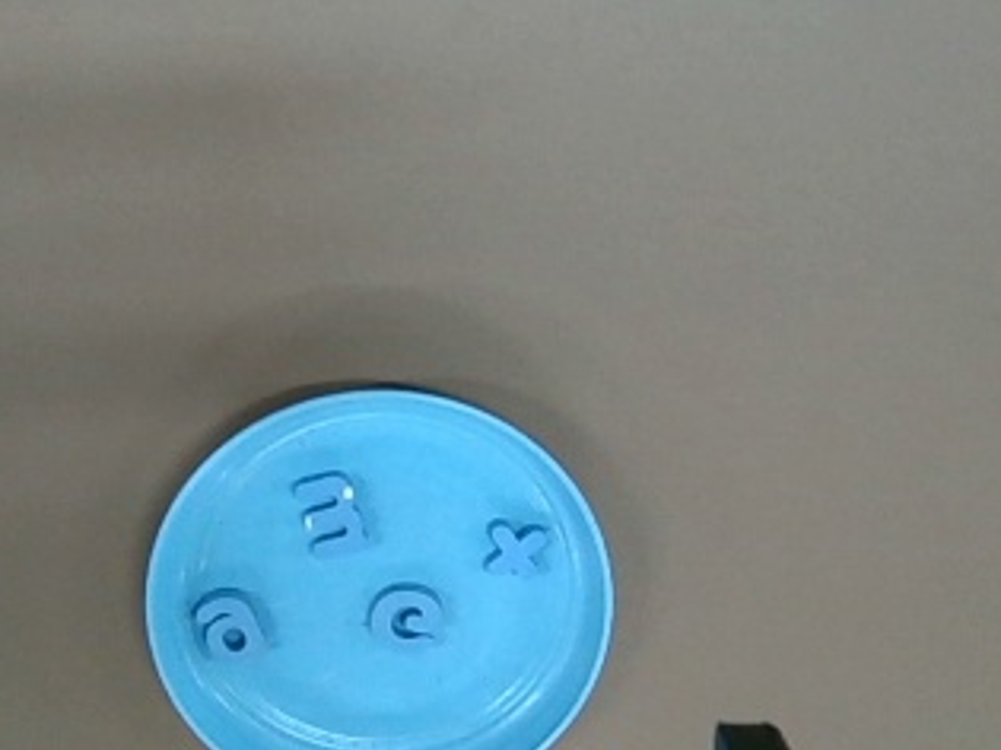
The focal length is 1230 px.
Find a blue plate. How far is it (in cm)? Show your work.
Position in the image: (379, 599)
Edge pixels: (147, 600), (611, 600)
Size in pixels = 611 - 147 = 464 px
True size ≈ 19.7 cm
Depth = focal length · true size / size in pixels = 1230 · 19.7 / 464 = 52.2 cm
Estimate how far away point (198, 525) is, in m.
0.520
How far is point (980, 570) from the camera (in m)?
0.550
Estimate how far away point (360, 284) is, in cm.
51.0
